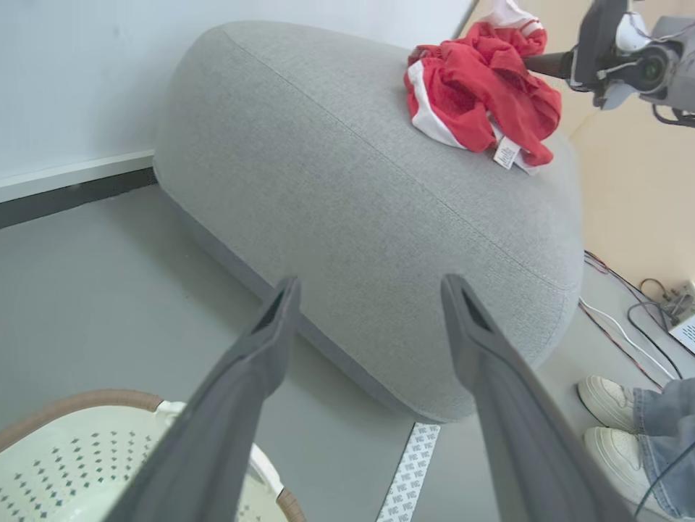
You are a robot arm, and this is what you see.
Find the depth of the seat at (353, 182). Give it in inches. Roughly is fine. Number only.
14
Can you tell how far point (155, 40) is from the camera? Give it in inches. Roughly is fine. Number only.
19
What's the camera's distance to point (630, 430)? Give it in inches. Roughly is fine. Number only.
26
Taking depth into account, what's the distance between point (346, 245) and the seat at (353, 182)? Give it in inches. Roughly is fine. Number only.
3
Which one is closer to the lens, point (596, 125) or point (119, 58), in this image?
point (119, 58)
What distance is point (271, 277) from the camera at? Give it in inches. Roughly is fine. Number only.
18
depth of point (664, 246)
Give it in inches. Roughly is fine. Number only.
48
How far is point (119, 58) away from point (630, 430)? Give it in inches. Roughly is fine. Number only.
43
